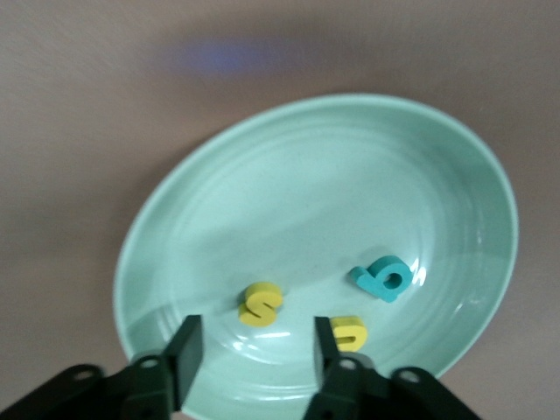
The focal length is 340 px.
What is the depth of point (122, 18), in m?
0.125
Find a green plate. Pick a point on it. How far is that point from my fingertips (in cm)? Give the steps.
Where the fingertips would meet: at (259, 334), depth ≈ 16.4 cm
Green plate: at (324, 185), depth ≈ 16.5 cm
Forward = object depth - fingertip depth = 16.5 - 16.4 = 0.1 cm
Right of the fingertips ≈ 3.1 cm
Down from the fingertips ≈ -7.2 cm
Total distance = sqrt(forward^2 + right^2 + down^2) = sqrt(0.1^2 + 3.1^2 + (-7.2)^2) = 7.8 cm
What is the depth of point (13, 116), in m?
0.132
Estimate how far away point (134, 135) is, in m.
0.142
